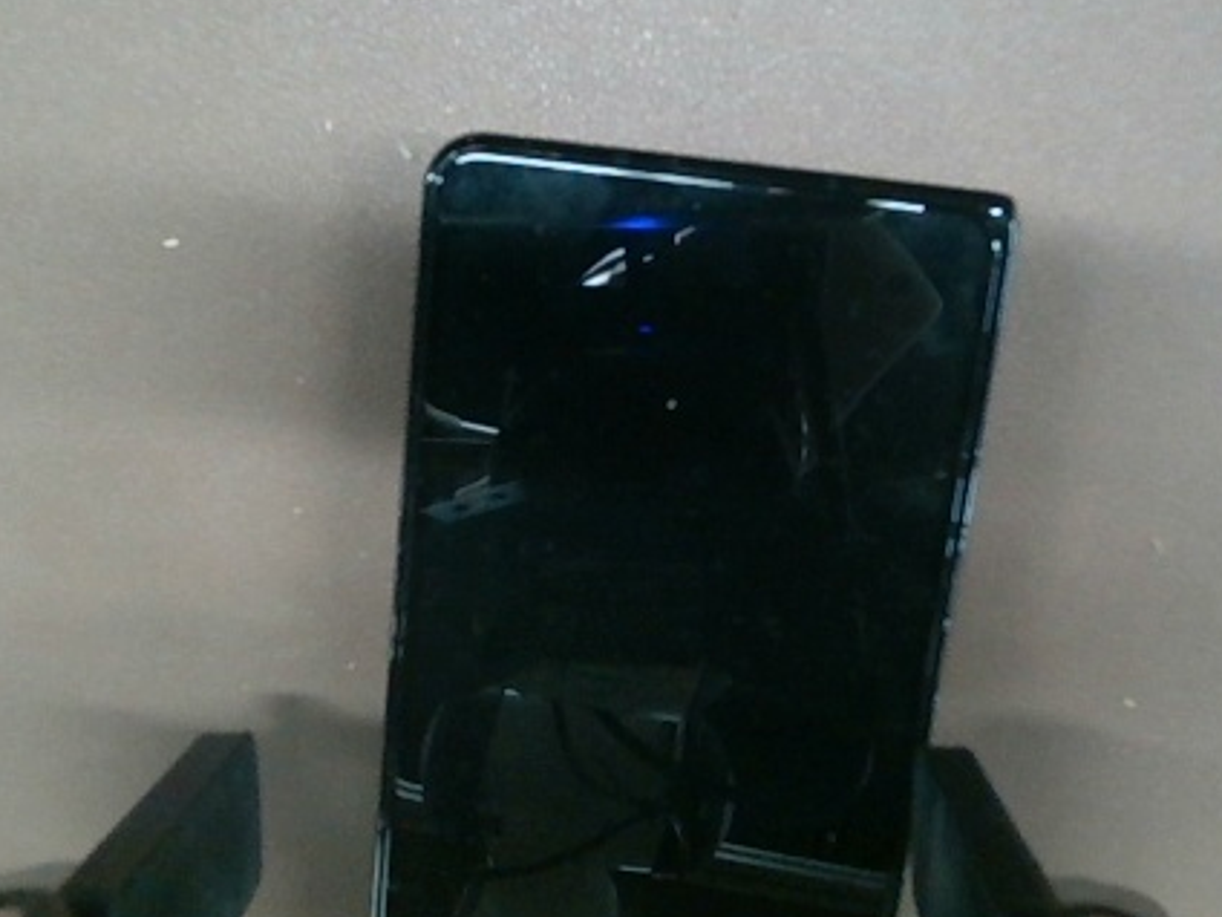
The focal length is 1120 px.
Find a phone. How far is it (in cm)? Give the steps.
Pixel: (704, 373)
Opposite edges: (398, 590), (944, 630)
Size in the image = √((944 - 398)² + (630 - 590)²) = 547 px
Real size ≈ 7.0 cm
Depth = focal length × real size / size in the image = 1120 × 7.0 / 547 = 14.3 cm
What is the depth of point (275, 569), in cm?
15.4
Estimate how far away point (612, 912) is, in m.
0.151
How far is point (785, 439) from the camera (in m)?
0.137
